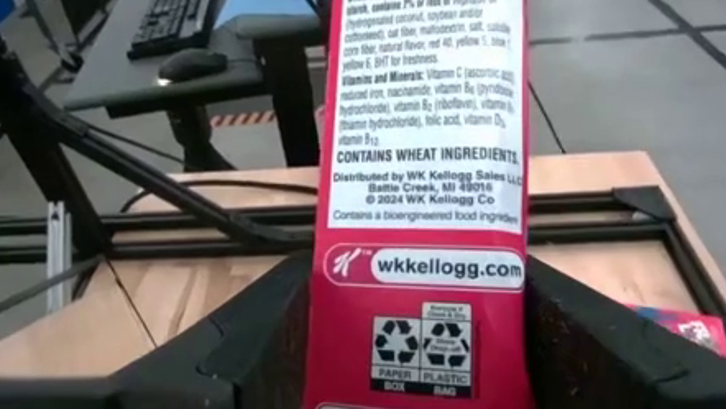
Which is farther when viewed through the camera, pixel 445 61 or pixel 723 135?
pixel 723 135

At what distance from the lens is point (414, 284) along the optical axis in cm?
9.2

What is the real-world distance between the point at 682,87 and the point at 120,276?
2726 millimetres

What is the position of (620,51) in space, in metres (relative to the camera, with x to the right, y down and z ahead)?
(1.403, -0.835, 2.876)

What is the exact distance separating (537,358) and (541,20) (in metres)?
3.552

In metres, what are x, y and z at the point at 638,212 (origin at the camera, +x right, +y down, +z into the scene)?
(0.351, 0.010, 0.679)

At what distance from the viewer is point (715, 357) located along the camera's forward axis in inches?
2.59

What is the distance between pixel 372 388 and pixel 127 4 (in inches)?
54.97

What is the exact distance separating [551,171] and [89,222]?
2.060 feet

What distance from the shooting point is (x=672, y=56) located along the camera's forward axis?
279.2cm

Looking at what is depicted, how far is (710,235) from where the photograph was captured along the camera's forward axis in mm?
1855

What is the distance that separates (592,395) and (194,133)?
71.26 inches

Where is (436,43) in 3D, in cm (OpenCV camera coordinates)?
(1.4, -3.1, 10.0)

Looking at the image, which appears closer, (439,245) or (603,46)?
(439,245)

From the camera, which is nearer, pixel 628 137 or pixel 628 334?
pixel 628 334

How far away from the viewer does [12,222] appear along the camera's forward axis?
2.489 ft

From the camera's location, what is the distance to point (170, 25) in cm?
104.8

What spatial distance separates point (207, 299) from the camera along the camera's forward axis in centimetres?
64.7

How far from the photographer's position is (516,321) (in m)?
0.089

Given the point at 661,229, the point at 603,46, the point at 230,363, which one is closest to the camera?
the point at 230,363

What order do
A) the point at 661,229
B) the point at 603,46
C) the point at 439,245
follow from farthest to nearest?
the point at 603,46, the point at 661,229, the point at 439,245

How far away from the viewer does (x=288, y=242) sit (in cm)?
68.4

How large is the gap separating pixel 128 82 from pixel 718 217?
6.470 feet
